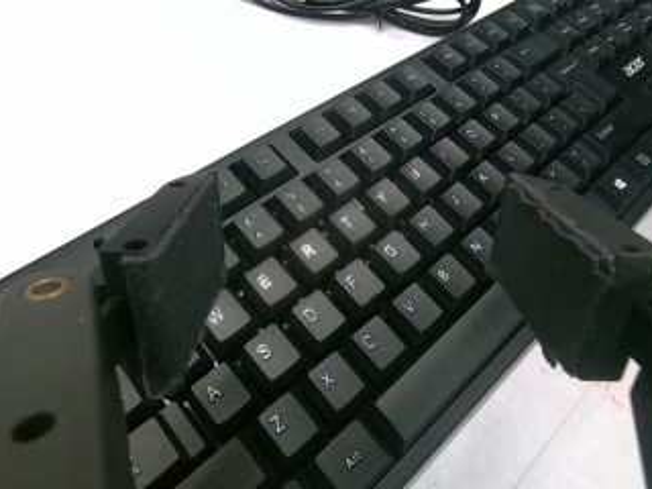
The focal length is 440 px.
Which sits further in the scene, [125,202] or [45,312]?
[125,202]

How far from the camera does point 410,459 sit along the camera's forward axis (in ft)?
0.432

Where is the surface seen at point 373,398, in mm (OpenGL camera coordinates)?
(15, -48, -137)

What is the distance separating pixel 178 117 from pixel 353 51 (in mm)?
105

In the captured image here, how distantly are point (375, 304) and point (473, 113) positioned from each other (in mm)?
109

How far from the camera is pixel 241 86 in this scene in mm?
221

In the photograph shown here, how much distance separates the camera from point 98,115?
0.656ft

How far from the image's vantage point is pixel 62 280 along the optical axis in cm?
7.5

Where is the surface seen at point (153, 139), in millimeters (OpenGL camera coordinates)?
(-76, 47, -197)

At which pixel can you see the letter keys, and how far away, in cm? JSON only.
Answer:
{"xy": [357, 276], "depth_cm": 15.2}

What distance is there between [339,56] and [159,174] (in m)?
0.121

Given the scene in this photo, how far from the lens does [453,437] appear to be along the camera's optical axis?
15.0 cm

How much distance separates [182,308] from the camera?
0.289ft

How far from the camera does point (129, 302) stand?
0.076 metres

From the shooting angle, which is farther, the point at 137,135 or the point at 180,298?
the point at 137,135

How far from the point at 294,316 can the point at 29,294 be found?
8.2cm

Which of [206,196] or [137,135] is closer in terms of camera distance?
[206,196]

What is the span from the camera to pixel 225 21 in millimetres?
246
